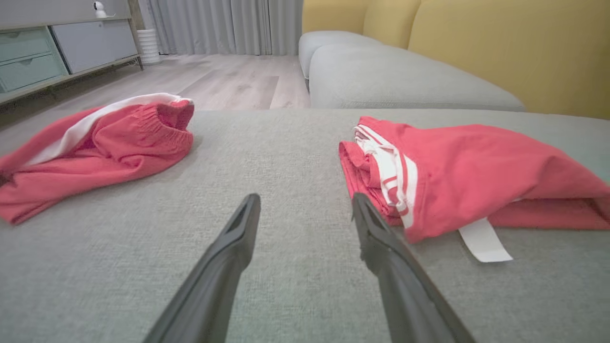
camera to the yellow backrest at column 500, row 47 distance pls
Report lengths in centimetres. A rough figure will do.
The z-distance from the camera to the yellow backrest at column 500, row 47 is 76 cm.
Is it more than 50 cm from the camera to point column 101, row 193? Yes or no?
no
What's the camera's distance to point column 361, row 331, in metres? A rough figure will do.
Looking through the camera, point column 361, row 331 is about 0.13 m away.
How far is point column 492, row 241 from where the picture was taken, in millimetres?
Along the camera's viewing axis, point column 492, row 241 is 171 mm out.
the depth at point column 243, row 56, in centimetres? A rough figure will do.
From the lens, point column 243, row 56 is about 311 cm away.
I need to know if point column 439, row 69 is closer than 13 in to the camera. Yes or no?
no
